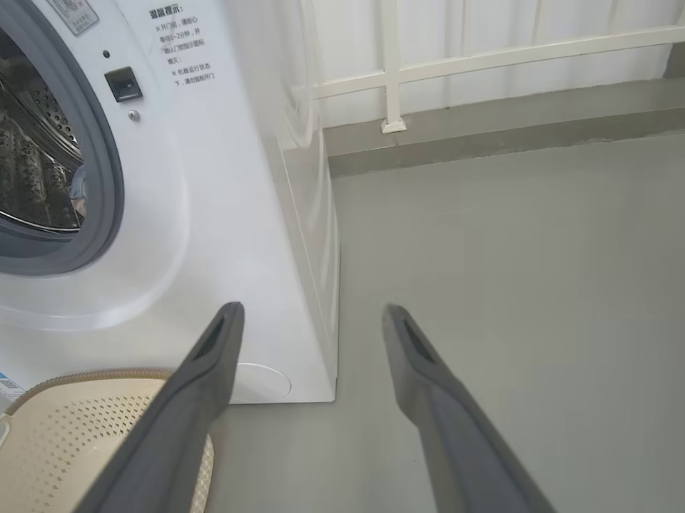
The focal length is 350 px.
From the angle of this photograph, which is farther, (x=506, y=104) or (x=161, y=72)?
(x=506, y=104)

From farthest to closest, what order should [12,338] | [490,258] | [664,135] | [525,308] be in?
[664,135]
[490,258]
[525,308]
[12,338]

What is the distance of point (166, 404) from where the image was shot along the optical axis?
0.197ft

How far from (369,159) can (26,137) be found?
0.77 meters

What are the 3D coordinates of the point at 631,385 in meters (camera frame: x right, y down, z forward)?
(0.378, 0.170, 0.484)

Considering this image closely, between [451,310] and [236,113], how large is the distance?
0.50 m

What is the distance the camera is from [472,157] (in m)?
1.00

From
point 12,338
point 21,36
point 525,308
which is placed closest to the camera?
point 21,36

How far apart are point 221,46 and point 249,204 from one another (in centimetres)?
11.7

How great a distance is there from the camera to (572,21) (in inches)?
36.23

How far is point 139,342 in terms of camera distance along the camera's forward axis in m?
0.40

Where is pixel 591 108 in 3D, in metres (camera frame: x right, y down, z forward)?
(0.658, -0.393, 0.972)

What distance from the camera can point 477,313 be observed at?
1.989 feet

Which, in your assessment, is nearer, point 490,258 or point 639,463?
point 639,463

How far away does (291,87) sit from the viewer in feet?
1.21

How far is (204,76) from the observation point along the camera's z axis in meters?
0.22

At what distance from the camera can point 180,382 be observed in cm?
6.6

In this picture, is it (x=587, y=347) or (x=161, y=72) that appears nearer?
(x=161, y=72)

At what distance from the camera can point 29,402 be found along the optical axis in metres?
0.42

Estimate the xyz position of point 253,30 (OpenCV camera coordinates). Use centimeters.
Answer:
(-6.3, -16.3, 24.2)

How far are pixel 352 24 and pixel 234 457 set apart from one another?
38.68 inches

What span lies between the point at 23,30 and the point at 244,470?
0.52m

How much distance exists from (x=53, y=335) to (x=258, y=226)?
0.34 meters
